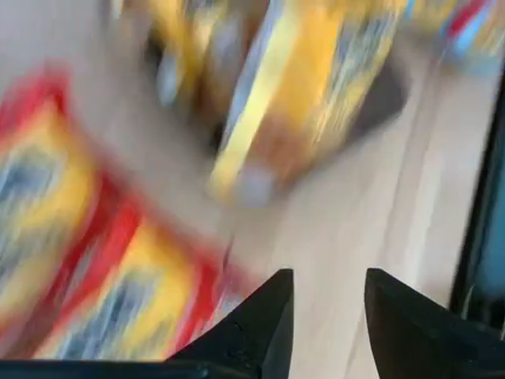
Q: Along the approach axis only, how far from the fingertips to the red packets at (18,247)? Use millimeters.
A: 30 millimeters
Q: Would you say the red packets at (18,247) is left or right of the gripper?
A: left
